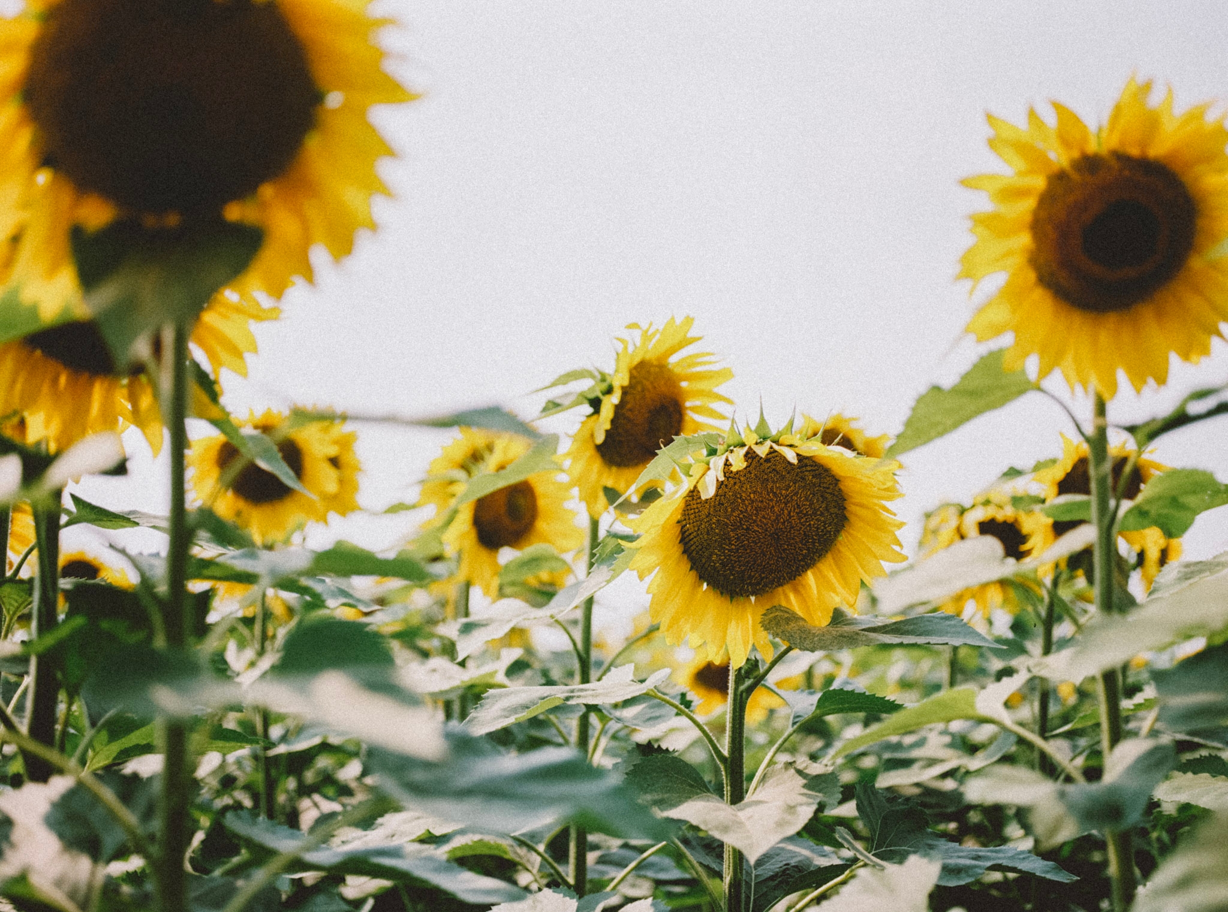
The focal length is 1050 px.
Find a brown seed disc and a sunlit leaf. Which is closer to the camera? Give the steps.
Brown seed disc: pixel (763, 524), depth ≈ 94.0 cm
Sunlit leaf: pixel (960, 401), depth ≈ 69.8 cm
Compare the depths: 69.8 < 94.0
Closer to the camera: sunlit leaf
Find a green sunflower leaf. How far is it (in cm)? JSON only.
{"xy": [870, 630], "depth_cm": 83.7}
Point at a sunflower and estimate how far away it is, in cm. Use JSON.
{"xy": [763, 539], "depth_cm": 94.9}
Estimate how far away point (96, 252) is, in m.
0.518
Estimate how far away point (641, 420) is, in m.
1.214
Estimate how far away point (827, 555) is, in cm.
99.4
